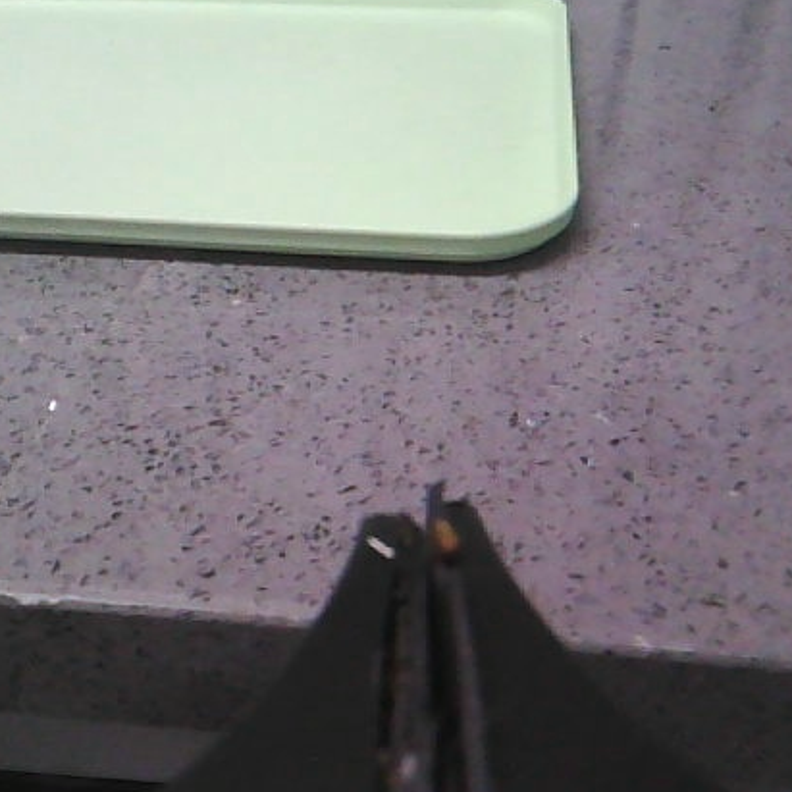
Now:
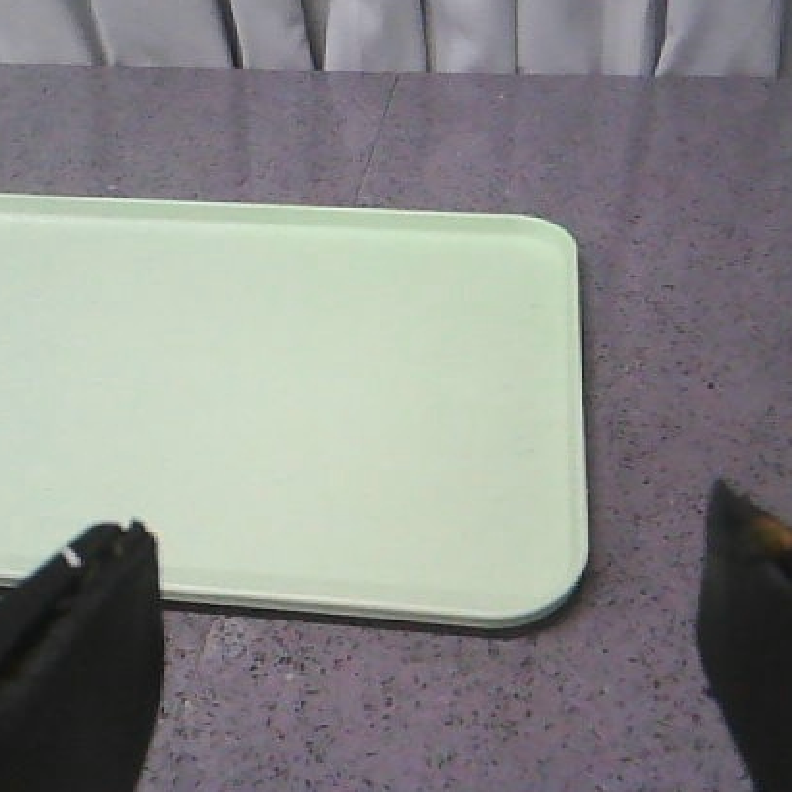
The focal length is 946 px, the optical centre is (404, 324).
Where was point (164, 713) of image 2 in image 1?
[87, 329]
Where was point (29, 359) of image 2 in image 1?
out of view
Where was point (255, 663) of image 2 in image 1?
[197, 294]
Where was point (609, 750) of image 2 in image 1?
[603, 351]
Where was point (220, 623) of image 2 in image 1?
[159, 266]
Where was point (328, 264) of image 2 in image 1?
[298, 29]
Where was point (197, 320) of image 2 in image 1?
[151, 60]
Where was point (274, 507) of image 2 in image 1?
[227, 184]
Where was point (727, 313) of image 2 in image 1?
[728, 64]
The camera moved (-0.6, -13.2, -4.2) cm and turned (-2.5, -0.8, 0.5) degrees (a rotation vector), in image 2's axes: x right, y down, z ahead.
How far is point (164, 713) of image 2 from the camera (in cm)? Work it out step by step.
Match in image 1: (87, 329)
Lens distortion: small
With the camera's turn undone = (87, 329) rotated by (2.5, 0.8, -0.5) degrees = (101, 290)
Shift in y = 290 − 713 = -423 px
Pixels from centre = 290 − 324 = -34 px
Depth = (focal length × move down − pixels from centre × move ahead) ÷ shift = (946 × (-13.2) − (-34) × (-4.2)) ÷ (-423) = (-12487.2 − 142.8) ÷ (-423) = -12630 ÷ (-423) = 29.9 cm
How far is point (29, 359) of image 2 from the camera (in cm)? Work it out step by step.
Match in image 1: out of view, so can't triangulate
Estimated depth ≈ 44.2 cm
